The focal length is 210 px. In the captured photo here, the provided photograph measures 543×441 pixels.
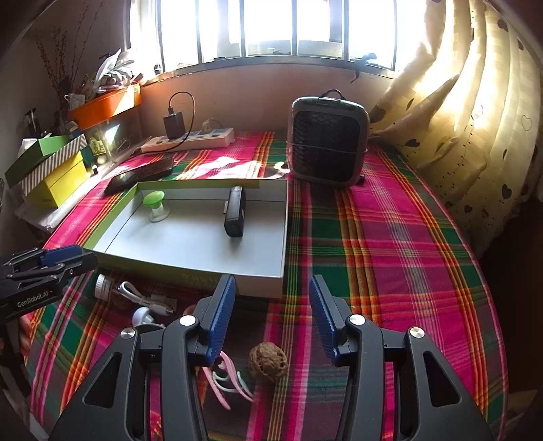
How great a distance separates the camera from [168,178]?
353 mm

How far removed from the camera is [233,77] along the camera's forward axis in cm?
46.5

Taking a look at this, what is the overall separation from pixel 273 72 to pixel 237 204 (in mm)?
439

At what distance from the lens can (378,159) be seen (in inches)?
15.99

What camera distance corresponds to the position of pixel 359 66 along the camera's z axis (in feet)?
1.26

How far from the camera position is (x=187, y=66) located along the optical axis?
17.92 inches

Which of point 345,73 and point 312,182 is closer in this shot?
point 312,182

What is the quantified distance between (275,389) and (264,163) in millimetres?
352

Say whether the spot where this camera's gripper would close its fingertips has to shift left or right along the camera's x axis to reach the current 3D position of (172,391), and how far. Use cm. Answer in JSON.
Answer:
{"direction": "left", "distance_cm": 2.9}

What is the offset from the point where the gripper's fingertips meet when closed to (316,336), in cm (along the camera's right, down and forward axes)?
(3.7, 5.4, 2.5)

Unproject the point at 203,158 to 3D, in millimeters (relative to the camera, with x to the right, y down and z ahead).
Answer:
(-141, -148, 414)

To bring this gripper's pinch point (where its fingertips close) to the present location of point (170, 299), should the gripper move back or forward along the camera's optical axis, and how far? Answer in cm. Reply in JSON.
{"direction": "forward", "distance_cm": 4.0}

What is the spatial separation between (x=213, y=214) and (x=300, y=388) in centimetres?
22.1

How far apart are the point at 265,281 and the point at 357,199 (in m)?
0.20

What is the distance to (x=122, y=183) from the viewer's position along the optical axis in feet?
1.11

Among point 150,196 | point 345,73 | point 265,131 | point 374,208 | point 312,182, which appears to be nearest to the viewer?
point 150,196

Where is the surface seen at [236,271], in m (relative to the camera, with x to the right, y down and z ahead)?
(-0.033, 0.043, 0.203)

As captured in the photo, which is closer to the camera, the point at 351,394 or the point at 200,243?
the point at 351,394

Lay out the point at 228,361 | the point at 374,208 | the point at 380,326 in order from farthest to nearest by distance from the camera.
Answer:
the point at 374,208 > the point at 380,326 > the point at 228,361

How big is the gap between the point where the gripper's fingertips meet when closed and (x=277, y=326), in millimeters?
57

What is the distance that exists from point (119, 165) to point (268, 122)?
437 mm

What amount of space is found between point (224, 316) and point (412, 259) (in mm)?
222

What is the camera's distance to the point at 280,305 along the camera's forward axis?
0.18m

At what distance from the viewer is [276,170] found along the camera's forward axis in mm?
350

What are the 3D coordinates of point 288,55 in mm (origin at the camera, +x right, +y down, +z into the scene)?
(48, -451, 409)

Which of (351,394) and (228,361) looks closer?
(351,394)

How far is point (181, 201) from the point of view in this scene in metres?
0.29
